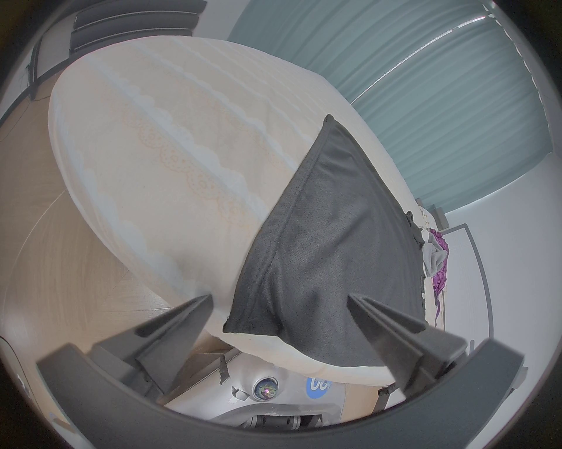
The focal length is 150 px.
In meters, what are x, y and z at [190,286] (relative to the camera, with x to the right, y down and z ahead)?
(-0.056, 0.038, 0.081)

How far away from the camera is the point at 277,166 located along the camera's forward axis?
14.6 cm

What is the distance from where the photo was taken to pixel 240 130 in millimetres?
133

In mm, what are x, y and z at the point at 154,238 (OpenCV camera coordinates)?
(-75, 8, 74)

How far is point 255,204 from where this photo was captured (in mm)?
117

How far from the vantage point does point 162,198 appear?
8.0cm

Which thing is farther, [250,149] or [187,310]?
[250,149]

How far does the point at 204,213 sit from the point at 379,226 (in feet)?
0.894

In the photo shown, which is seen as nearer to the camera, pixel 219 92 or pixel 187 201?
pixel 187 201

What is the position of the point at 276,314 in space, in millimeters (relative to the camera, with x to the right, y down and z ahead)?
(-3, 66, 101)

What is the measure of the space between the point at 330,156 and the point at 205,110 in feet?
0.595

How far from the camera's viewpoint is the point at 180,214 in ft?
0.276

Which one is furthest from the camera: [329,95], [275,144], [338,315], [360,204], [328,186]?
[329,95]

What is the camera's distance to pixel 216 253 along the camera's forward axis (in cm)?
9.1

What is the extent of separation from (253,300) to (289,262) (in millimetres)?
39

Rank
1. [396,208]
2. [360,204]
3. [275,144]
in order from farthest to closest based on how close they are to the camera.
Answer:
[396,208]
[360,204]
[275,144]

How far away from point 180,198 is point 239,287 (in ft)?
0.229

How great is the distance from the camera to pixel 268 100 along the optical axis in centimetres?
19.0

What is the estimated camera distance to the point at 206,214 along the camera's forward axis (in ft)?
0.306

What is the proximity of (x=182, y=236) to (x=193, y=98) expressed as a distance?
0.141m

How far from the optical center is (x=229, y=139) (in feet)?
0.398

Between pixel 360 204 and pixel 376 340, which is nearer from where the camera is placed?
pixel 376 340

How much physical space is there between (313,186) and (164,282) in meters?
0.161
